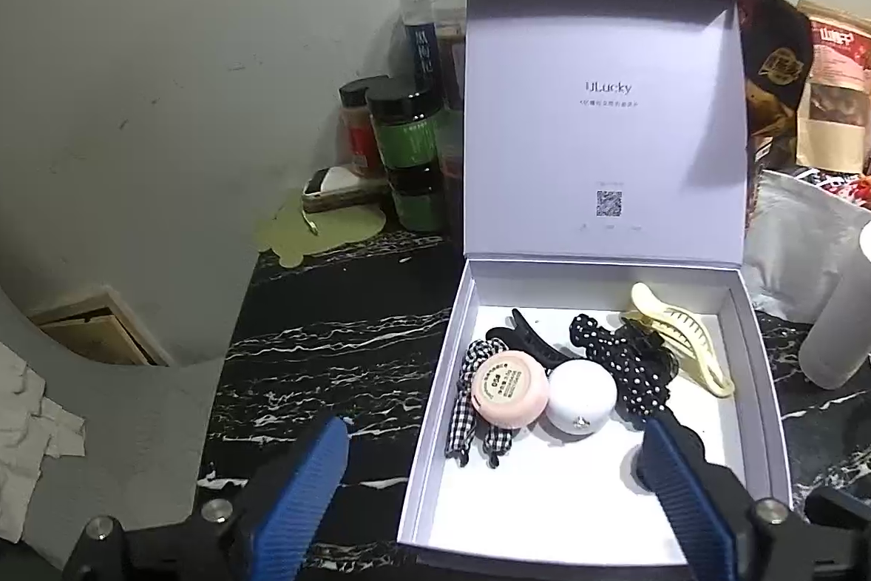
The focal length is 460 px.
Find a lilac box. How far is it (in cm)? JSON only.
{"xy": [604, 55], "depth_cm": 31.0}
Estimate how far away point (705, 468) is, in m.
0.085
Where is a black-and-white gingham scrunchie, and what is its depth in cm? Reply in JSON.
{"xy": [497, 442], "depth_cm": 29.0}
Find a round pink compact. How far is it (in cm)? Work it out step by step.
Location: (509, 389)
Opposite edges: (483, 417), (538, 362)
Apparent size = sqrt((538 - 483)^2 + (417 - 362)^2) = 78 px
Real size ≈ 5.0 cm
Distance = focal length * real size / apparent size = 460 * 5.0 / 78 = 29.5 cm
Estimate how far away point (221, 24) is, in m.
0.397
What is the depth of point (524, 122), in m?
0.331
